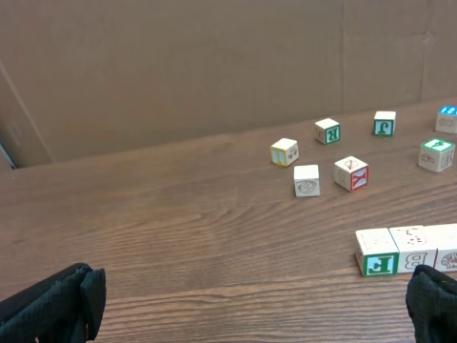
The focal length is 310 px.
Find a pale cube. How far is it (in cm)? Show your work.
Position in the image: (351, 170)
Edges: (351, 156), (351, 191)
Span in the image = 191 - 156 = 35 px
Real span: about 4.4 cm
Distance from the camera = focal length * real span / span in the image = 310 * 4.4 / 35 = 39.0 cm
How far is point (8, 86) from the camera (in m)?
0.608
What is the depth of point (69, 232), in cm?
42.4
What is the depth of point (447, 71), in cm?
56.2
